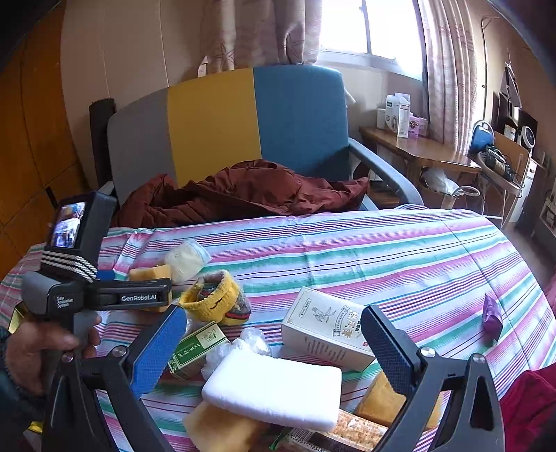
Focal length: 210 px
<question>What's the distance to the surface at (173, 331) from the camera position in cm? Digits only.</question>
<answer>9.2</answer>
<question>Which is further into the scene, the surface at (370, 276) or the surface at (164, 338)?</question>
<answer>surface at (370, 276)</answer>
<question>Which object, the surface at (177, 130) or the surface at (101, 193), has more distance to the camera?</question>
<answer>surface at (177, 130)</answer>
